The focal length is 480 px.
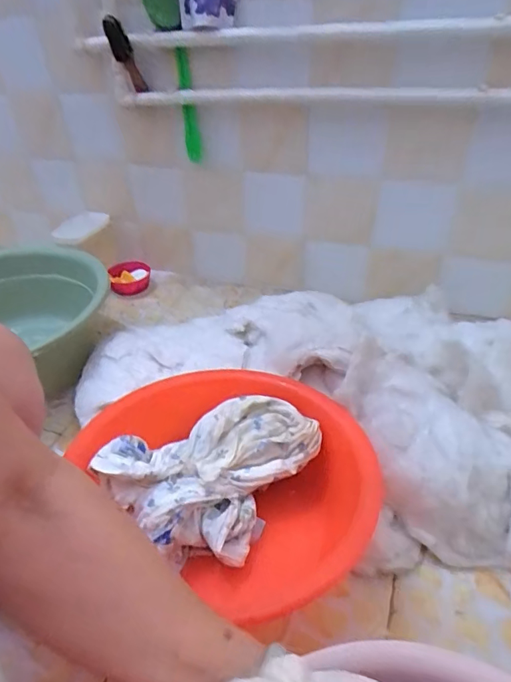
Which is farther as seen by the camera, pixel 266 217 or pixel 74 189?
pixel 266 217

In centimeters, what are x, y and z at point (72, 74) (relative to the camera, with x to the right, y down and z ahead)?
(-38.7, -55.8, 104.1)

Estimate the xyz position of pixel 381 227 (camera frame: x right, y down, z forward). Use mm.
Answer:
(313, -283, 1260)

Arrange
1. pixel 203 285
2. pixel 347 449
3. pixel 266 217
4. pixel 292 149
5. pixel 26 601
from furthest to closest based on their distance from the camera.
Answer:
pixel 266 217 > pixel 203 285 > pixel 292 149 > pixel 347 449 > pixel 26 601

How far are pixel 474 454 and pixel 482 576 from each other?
0.160 meters

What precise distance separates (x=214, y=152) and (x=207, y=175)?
0.261 metres

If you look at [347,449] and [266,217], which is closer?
[347,449]

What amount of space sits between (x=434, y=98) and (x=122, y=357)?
731mm

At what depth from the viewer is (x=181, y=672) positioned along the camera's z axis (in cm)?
27.5

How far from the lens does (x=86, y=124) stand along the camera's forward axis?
1.101 meters

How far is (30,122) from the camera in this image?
3.787 feet

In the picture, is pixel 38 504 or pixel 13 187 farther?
pixel 13 187

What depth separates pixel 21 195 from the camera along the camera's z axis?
1258 millimetres

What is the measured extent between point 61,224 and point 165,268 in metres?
0.298

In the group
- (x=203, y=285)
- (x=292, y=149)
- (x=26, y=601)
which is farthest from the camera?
(x=203, y=285)

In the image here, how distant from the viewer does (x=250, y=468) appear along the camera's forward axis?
67.4 centimetres

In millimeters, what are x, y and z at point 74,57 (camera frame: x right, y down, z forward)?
(-372, -578, 1016)

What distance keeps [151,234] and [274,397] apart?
67.7 centimetres

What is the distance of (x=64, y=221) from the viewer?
126.3 centimetres

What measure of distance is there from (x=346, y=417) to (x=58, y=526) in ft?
1.498

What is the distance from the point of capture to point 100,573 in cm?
28.0

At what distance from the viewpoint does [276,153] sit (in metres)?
1.167

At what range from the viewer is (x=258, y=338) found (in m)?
0.841
